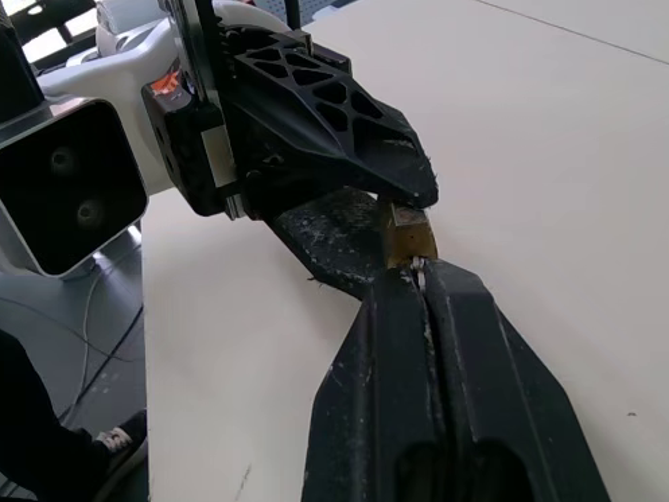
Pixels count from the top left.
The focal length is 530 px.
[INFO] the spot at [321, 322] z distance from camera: 11.3 in
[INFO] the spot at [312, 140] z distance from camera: 4.6 in
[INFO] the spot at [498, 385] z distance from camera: 2.5 in
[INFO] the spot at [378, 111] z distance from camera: 4.7 in
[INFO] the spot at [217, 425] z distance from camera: 10.4 in
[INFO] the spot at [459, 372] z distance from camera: 2.6 in
